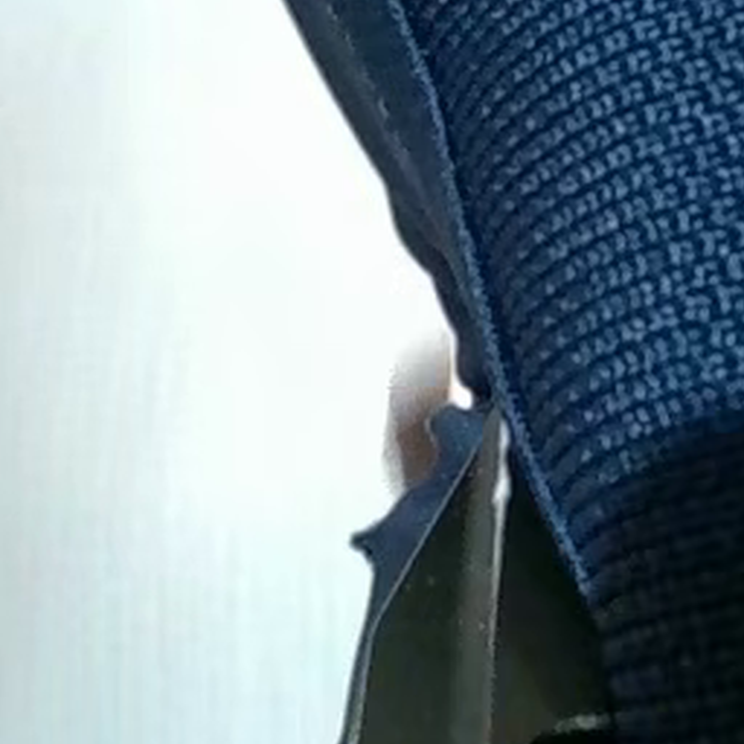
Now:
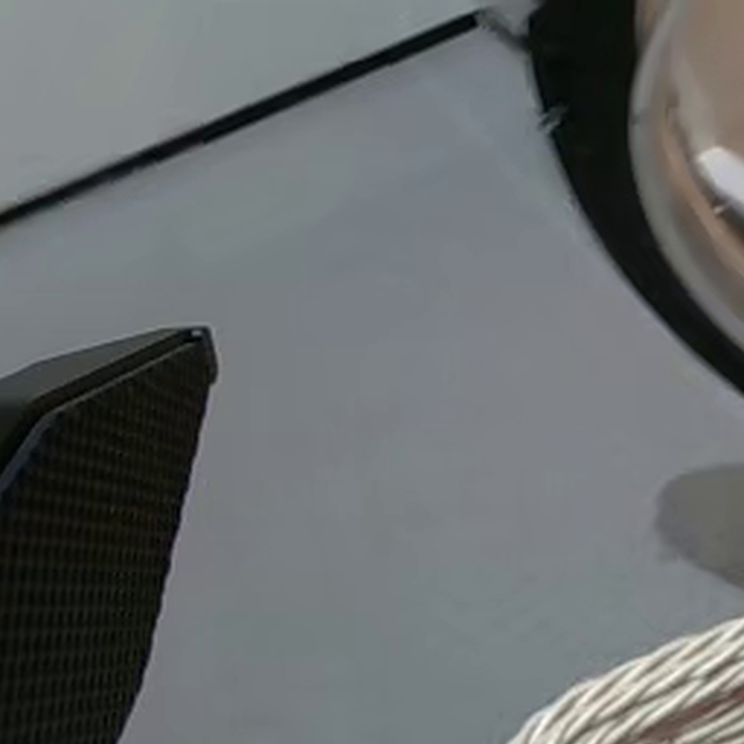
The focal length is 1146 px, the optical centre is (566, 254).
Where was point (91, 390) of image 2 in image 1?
on the gripper
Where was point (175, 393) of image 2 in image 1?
on the gripper
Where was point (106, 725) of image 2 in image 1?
on the gripper
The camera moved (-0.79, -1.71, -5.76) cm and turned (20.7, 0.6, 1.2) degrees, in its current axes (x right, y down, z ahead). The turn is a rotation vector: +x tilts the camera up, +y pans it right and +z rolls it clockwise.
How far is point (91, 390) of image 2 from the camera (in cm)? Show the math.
In image 1: it moves with the camera, so can't triangulate
Depth by eye ≈ 9.1 cm
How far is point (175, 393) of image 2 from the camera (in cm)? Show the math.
In image 1: it moves with the camera, so can't triangulate
Depth by eye ≈ 10.4 cm
